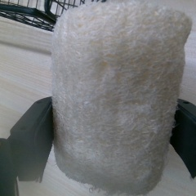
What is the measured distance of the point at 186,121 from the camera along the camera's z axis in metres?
0.080

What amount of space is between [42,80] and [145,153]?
0.478 feet

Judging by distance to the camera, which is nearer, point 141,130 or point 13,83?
point 141,130

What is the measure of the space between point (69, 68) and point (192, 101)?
4.63 inches

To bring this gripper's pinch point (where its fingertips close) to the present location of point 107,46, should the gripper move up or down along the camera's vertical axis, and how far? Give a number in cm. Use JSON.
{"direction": "up", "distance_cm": 2.4}

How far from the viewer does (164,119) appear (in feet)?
0.237

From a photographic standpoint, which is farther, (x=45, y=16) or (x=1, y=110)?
(x=1, y=110)

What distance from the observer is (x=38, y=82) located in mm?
191

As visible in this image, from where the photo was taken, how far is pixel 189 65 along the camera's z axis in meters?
0.143

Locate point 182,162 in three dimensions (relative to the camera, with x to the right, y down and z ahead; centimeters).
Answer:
(7.1, 5.4, 14.9)

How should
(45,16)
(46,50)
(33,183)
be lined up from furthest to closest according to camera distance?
(33,183) → (46,50) → (45,16)

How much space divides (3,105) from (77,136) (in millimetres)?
173

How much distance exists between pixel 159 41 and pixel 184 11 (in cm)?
10.5

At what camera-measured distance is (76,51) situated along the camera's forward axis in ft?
0.208

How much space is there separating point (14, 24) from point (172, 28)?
0.189 m

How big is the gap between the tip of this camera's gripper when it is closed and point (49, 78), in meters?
0.098

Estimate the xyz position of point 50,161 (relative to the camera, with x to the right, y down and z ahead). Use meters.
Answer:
(-0.053, 0.070, 0.196)

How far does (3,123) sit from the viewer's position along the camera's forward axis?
0.215 meters

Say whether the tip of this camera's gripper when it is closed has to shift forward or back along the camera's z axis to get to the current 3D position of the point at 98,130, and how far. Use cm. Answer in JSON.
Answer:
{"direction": "back", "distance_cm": 4.1}

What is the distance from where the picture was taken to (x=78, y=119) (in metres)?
0.073

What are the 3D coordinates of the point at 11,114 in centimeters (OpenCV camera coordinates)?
(-10.2, 2.0, 20.8)

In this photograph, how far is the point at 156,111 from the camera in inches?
2.74

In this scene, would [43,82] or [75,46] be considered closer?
[75,46]

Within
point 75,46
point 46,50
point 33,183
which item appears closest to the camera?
point 75,46

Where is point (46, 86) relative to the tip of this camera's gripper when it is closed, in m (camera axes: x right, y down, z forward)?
(-0.062, -0.018, 0.076)

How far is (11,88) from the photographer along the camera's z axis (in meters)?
0.205

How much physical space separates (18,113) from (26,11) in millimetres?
138
